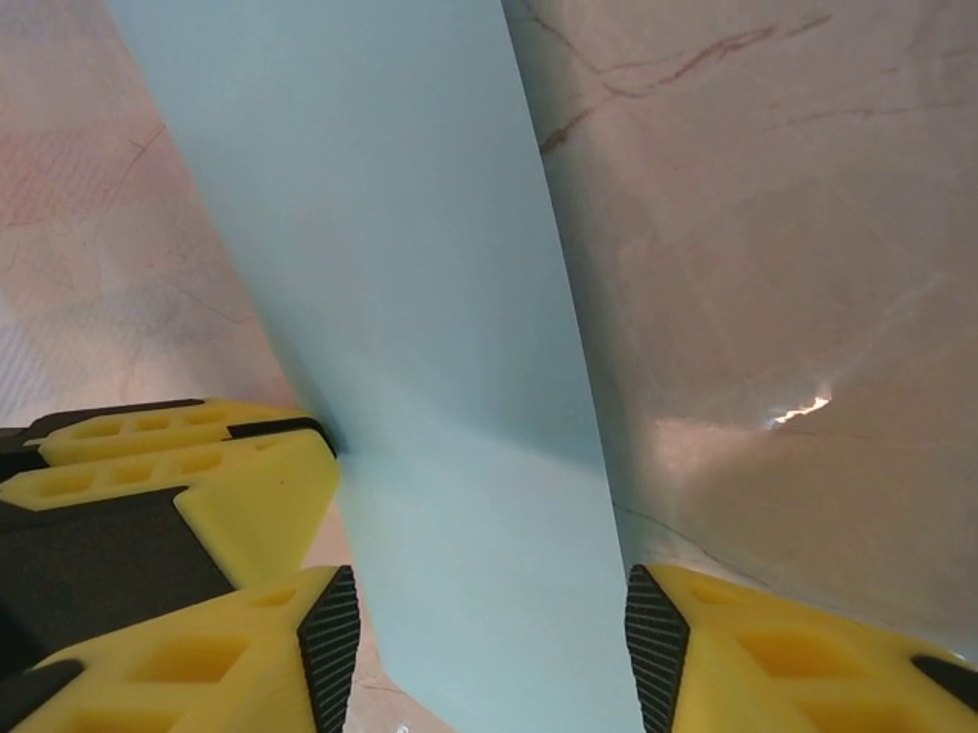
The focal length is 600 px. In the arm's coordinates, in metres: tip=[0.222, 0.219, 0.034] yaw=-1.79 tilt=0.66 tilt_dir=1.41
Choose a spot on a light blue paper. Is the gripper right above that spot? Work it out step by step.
Light blue paper: at (355, 136)
Spot straight below the gripper: (575, 506)
Gap right in the picture ≈ -0.047 m
Gap up in the picture ≈ 0.061 m
Picture right, in the arm's axes = (cos(yaw), sin(yaw)) = (cos(-1.79), sin(-1.79)) = (-0.217, -0.976)
Picture up, in the arm's axes = (-sin(yaw), cos(yaw)) = (0.976, -0.217)
Move = gap right * picture right + gap up * picture up = -0.047 * (-0.217, -0.976) + 0.061 * (0.976, -0.217) = (0.070, 0.033) m
Target = tip + move = (0.222, 0.219) + (0.070, 0.033) = (0.292, 0.252) m
Distance to move = sqrt(0.070^2 + 0.033^2) = 0.077 m
Lined up (within 0.02 m)? 0.077 >= 0.02, so no
